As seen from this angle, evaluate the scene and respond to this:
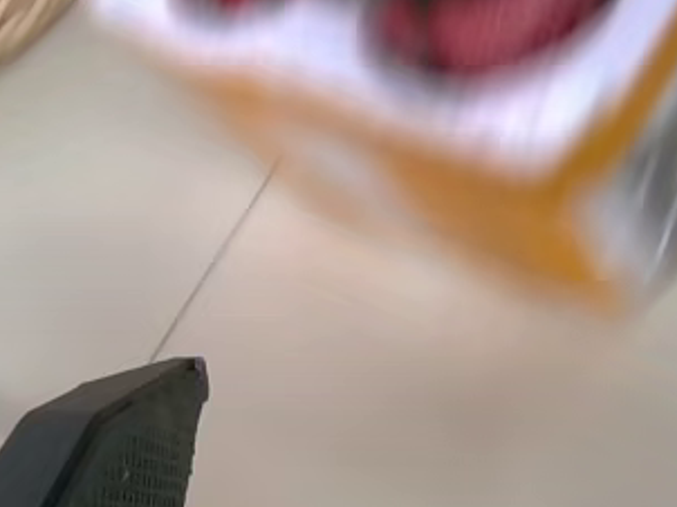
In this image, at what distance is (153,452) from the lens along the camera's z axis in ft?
0.29

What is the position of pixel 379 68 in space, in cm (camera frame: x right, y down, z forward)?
(1.0, -4.4, 21.7)

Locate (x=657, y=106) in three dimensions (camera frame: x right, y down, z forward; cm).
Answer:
(7.1, -3.3, 19.4)

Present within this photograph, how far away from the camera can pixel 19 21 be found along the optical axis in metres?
0.48

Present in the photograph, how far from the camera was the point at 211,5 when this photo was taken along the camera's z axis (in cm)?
25.6

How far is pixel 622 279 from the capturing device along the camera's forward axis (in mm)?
244

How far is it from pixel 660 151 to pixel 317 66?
87 millimetres

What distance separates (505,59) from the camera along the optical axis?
0.651 ft

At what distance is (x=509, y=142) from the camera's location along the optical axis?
191 mm

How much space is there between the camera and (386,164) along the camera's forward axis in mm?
242

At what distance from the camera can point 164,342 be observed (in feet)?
1.13

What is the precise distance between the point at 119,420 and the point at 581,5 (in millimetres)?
152

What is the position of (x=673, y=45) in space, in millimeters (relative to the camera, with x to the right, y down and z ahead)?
(73, -45, 189)

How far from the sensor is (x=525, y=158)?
0.19 metres

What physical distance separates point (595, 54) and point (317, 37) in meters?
0.07

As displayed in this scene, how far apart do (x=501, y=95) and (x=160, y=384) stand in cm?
12.9
